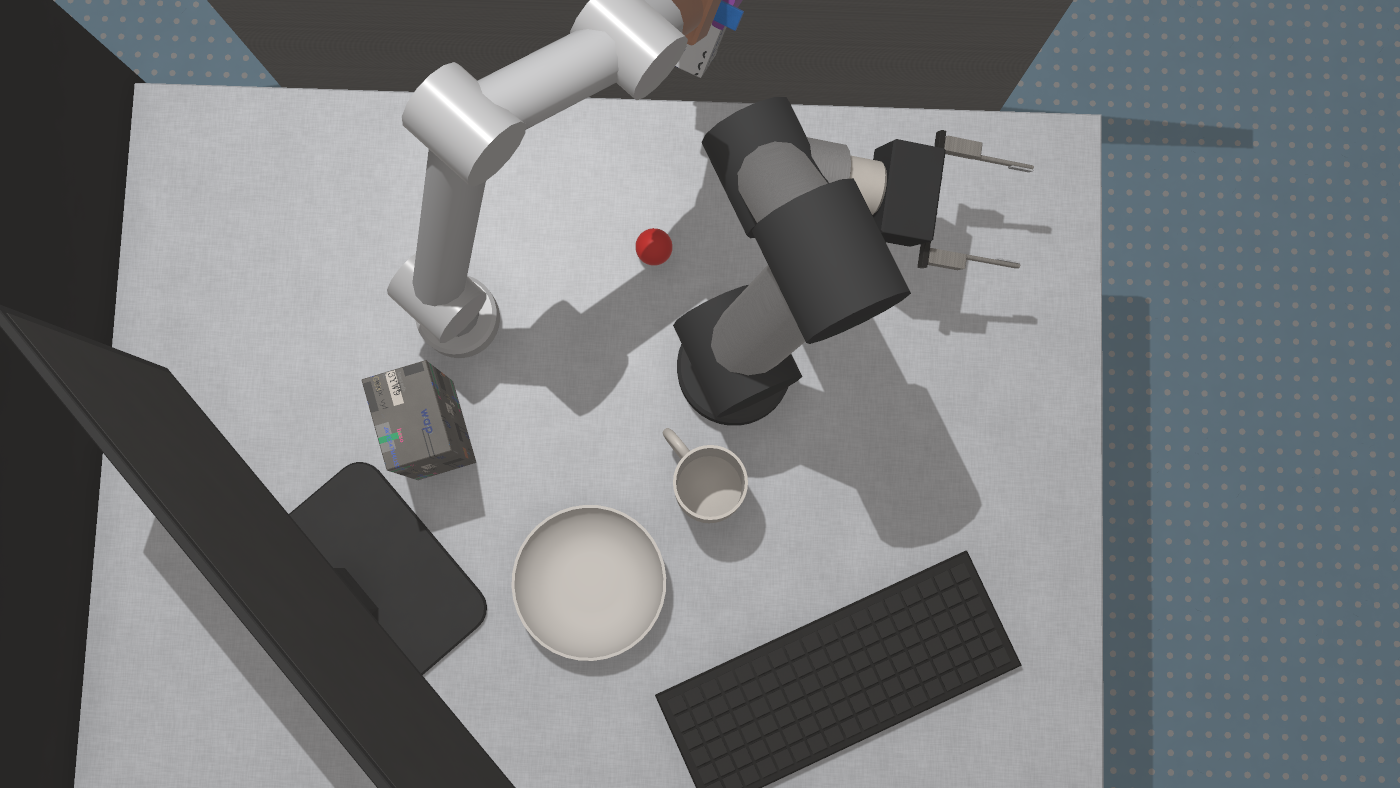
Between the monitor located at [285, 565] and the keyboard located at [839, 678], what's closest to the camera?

the monitor

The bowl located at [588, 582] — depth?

1.46m

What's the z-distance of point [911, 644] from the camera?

1.44m

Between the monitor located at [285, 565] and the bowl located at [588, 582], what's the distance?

0.35m

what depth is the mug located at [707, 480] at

1.47m

